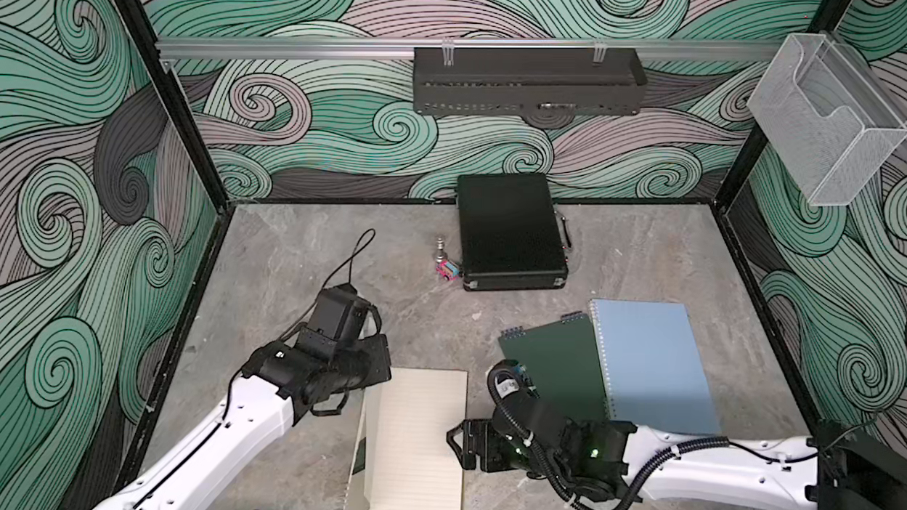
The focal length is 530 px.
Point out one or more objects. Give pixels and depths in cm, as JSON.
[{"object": "black case", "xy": [508, 225], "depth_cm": 111.8}]
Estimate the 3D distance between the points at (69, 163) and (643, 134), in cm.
105.6
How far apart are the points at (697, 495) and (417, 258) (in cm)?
72.4
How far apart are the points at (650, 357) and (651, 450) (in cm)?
44.4
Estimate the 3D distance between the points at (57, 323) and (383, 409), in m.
0.50
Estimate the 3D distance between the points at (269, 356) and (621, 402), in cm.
61.6
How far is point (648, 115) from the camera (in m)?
1.10
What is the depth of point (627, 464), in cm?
55.7
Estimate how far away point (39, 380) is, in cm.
73.4
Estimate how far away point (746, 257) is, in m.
1.20
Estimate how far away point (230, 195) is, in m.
1.27
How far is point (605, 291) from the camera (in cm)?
107.7
